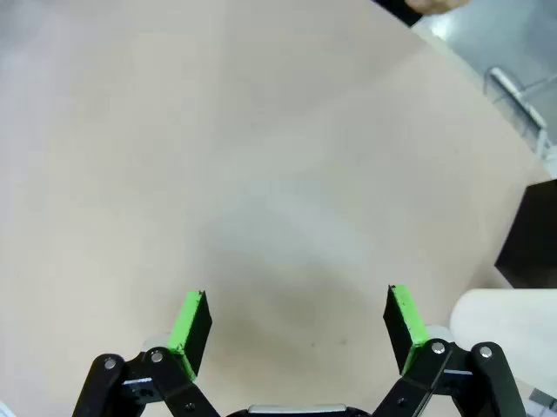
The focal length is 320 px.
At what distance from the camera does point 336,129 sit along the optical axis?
0.263 metres

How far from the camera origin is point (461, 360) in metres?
0.084

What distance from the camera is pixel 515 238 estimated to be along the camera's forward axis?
26.0 centimetres

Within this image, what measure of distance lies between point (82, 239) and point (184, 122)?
13.2 cm

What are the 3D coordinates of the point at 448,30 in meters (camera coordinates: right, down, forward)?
(0.952, -1.045, 1.373)

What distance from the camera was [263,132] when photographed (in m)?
0.256

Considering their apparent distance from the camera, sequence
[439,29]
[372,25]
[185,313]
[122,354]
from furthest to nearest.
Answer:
[439,29] > [372,25] > [122,354] > [185,313]

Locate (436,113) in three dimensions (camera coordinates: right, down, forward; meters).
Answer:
(0.158, -0.104, 0.278)

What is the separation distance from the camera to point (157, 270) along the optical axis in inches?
9.26

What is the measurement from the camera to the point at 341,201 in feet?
0.845

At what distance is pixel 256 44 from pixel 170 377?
27.6 cm

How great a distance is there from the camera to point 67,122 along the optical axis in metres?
0.236

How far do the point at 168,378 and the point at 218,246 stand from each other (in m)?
0.163

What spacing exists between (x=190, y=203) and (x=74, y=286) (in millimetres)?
126

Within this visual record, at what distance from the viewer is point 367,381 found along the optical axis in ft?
0.806

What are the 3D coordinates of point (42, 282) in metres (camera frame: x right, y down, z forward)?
(-0.210, 0.059, 0.220)

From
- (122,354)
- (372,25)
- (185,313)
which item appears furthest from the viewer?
(372,25)

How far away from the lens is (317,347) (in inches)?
9.60

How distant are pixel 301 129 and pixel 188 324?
0.639ft

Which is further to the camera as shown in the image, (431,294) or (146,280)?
(431,294)

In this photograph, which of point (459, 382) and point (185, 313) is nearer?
point (459, 382)

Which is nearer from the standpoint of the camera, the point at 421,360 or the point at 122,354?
the point at 421,360

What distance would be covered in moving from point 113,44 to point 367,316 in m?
0.347
